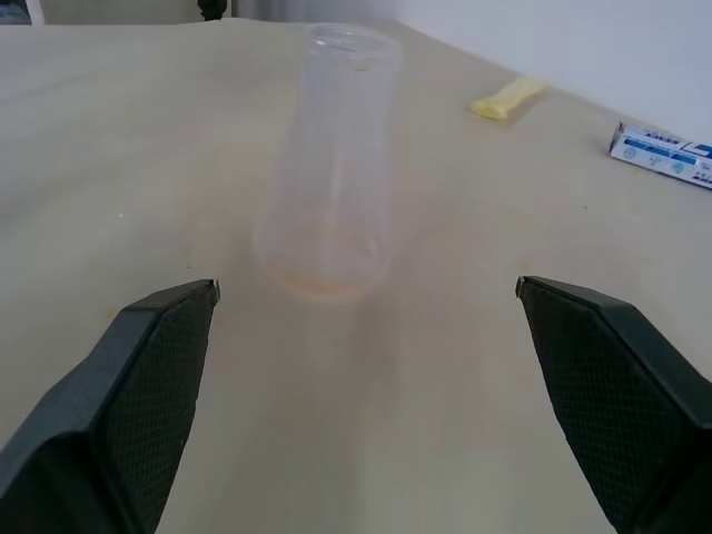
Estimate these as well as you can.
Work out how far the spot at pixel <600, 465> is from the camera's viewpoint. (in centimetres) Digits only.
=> 7.1
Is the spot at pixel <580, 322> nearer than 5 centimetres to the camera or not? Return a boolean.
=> False
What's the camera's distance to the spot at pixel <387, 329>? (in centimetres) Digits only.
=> 24.7
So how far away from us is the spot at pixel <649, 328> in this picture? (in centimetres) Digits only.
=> 7.0
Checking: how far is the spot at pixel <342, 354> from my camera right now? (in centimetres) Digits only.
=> 22.9
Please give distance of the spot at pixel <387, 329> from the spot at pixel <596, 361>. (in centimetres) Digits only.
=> 17.7
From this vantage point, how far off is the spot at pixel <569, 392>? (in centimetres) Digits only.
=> 8.0
